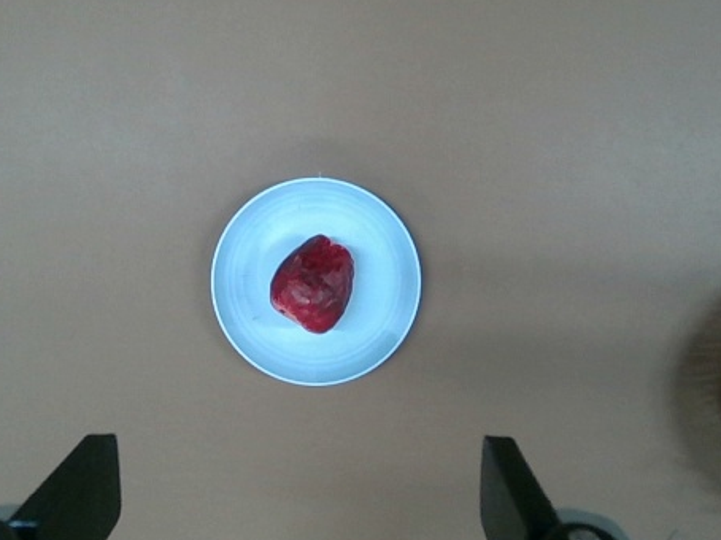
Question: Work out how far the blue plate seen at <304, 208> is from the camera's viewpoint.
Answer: 59.6 cm.

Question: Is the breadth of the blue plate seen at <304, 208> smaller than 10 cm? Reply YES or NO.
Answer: NO.

